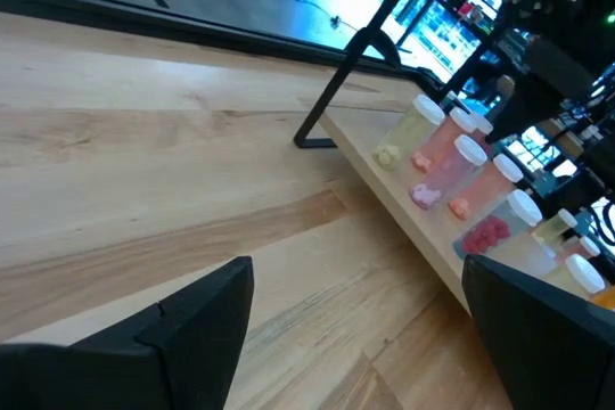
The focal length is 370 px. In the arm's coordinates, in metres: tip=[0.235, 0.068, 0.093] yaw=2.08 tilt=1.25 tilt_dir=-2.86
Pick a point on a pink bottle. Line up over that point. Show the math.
Pink bottle: pixel (456, 165)
Where the gripper would land: (217, 392)
Gap right in the image ≈ 0.116 m
Gap up in the image ≈ 0.158 m
Image right, in the arm's axes = (cos(yaw), sin(yaw)) = (cos(2.08), sin(2.08)) = (-0.487, 0.873)
Image up, in the arm's axes = (-sin(yaw), cos(yaw)) = (-0.873, -0.487)
Move = gap right × image right + gap up × image up = 0.116 × (-0.487, 0.873) + 0.158 × (-0.873, -0.487) = (-0.194, 0.024) m
Goal = tip + move = (0.235, 0.068) + (-0.194, 0.024) = (0.041, 0.092) m
Distance to move = √((-0.194)² + 0.024²) = 0.195 m
Lined up before the move (within 0.02 m)? 0.195 ≥ 0.02, so no
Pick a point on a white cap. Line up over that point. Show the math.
White cap: pixel (522, 204)
Where the gripper would land: (217, 392)
Gap right in the image ≈ 0.150 m
Gap up in the image ≈ 0.121 m
Image right, in the arm's axes = (cos(yaw), sin(yaw)) = (cos(2.08), sin(2.08)) = (-0.487, 0.873)
Image up, in the arm's axes = (-sin(yaw), cos(yaw)) = (-0.873, -0.487)
Move = gap right × image right + gap up × image up = 0.150 × (-0.487, 0.873) + 0.121 × (-0.873, -0.487) = (-0.179, 0.072) m
Goal = tip + move = (0.235, 0.068) + (-0.179, 0.072) = (0.056, 0.140) m
Distance to move = √((-0.179)² + 0.072²) = 0.193 m
Lined up before the move (within 0.02 m)? 0.193 ≥ 0.02, so no
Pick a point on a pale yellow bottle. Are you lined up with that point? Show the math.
Pale yellow bottle: pixel (420, 120)
Where the gripper would land: (217, 392)
Gap right in the image ≈ 0.080 m
Gap up in the image ≈ 0.183 m
Image right, in the arm's axes = (cos(yaw), sin(yaw)) = (cos(2.08), sin(2.08)) = (-0.487, 0.873)
Image up, in the arm's axes = (-sin(yaw), cos(yaw)) = (-0.873, -0.487)
Move = gap right × image right + gap up × image up = 0.080 × (-0.487, 0.873) + 0.183 × (-0.873, -0.487) = (-0.199, -0.019) m
Goal = tip + move = (0.235, 0.068) + (-0.199, -0.019) = (0.036, 0.049) m
Distance to move = √((-0.199)² + (-0.019)²) = 0.200 m
Lined up (within 0.02 m)? 0.200 ≥ 0.02, so no
